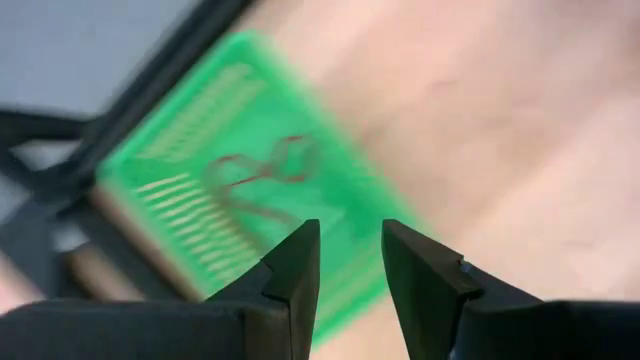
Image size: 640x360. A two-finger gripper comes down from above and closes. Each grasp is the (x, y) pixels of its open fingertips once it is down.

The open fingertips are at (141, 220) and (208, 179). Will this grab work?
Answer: Yes

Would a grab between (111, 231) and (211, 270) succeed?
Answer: No

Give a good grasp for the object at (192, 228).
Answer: [[129, 116], [237, 143]]

